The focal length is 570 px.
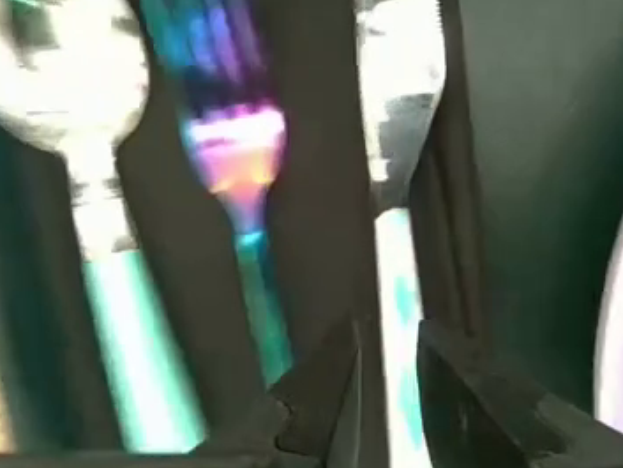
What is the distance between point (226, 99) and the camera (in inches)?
5.79

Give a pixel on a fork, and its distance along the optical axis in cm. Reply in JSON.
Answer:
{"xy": [228, 92], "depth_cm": 14.7}

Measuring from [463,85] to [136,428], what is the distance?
127 millimetres

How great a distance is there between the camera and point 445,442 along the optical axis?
0.08 meters

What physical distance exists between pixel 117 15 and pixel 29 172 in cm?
4.7

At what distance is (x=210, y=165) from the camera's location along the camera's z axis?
0.490 ft

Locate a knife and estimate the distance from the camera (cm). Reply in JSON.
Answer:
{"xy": [390, 30], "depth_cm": 14.1}

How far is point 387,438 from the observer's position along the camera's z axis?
15.5cm

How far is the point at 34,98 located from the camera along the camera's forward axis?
14.7 cm

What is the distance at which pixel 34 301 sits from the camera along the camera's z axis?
15.9 centimetres

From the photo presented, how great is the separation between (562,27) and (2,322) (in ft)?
0.55

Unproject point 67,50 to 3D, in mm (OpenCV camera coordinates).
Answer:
(-60, -46, 146)

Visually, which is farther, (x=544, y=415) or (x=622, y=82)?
(x=622, y=82)

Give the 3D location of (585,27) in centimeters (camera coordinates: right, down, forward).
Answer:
(7.1, -5.4, 14.5)

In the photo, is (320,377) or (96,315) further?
(96,315)

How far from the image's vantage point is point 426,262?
0.490ft

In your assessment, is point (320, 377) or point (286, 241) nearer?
point (320, 377)

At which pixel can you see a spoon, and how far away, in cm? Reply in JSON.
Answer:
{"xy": [55, 30], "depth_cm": 14.5}

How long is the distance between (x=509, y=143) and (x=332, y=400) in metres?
0.10

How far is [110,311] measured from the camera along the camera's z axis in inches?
6.12
